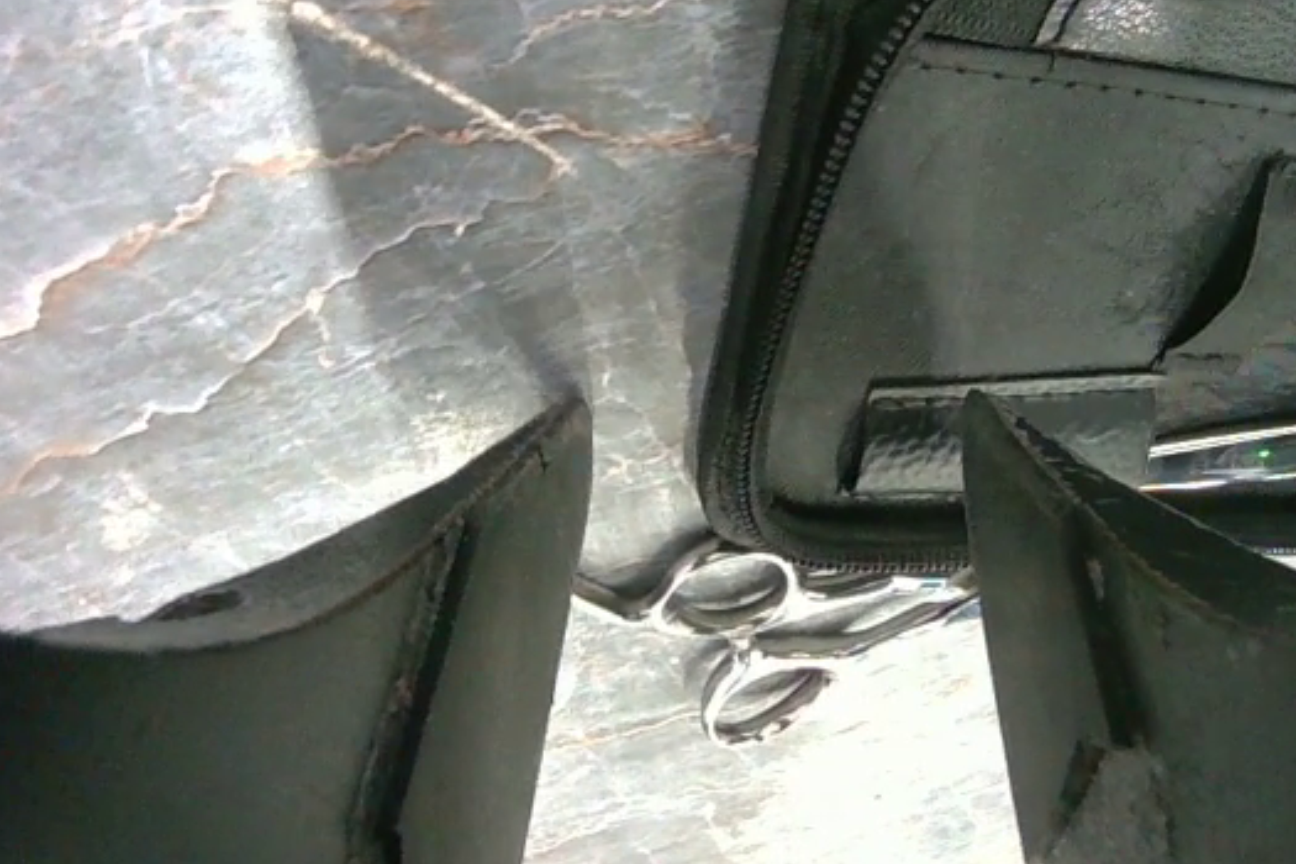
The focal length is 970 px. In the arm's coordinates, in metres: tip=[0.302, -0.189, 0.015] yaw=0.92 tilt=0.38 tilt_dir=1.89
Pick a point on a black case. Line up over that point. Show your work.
Black case: pixel (1161, 134)
Spot straight below the gripper: (773, 420)
Error right in the image ~ 0.056 m
Error up in the image ~ 0.042 m
Image right, in the arm's axes = (cos(yaw), sin(yaw)) = (cos(0.92), sin(0.92)) = (0.606, 0.796)
Image up, in the arm's axes = (-sin(yaw), cos(yaw)) = (-0.796, 0.606)
Move = error right * image right + error up * image up = 0.056 * (0.606, 0.796) + 0.042 * (-0.796, 0.606) = (0.001, 0.070) m
Goal = tip + move = (0.302, -0.189) + (0.001, 0.070) = (0.303, -0.119) m
Length of the move = sqrt(0.001**2 + 0.070**2) = 0.070 m
Lined up before moving (within 0.02 m)? 0.070 >= 0.02, so no
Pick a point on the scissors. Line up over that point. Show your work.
Scissors: pixel (778, 665)
Spot straight below the gripper: (773, 420)
Error right in the image ~ 0.002 m
Error up in the image ~ -0.074 m
Image right, in the arm's axes = (cos(yaw), sin(yaw)) = (cos(0.92), sin(0.92)) = (0.606, 0.796)
Image up, in the arm's axes = (-sin(yaw), cos(yaw)) = (-0.796, 0.606)
Move = error right * image right + error up * image up = 0.002 * (0.606, 0.796) + (-0.074) * (-0.796, 0.606) = (0.060, -0.043) m
Goal = tip + move = (0.302, -0.189) + (0.060, -0.043) = (0.362, -0.232) m
Length of the move = sqrt(0.060**2 + (-0.043)**2) = 0.074 m
Lined up before moving (within 0.02 m)? 0.074 >= 0.02, so no
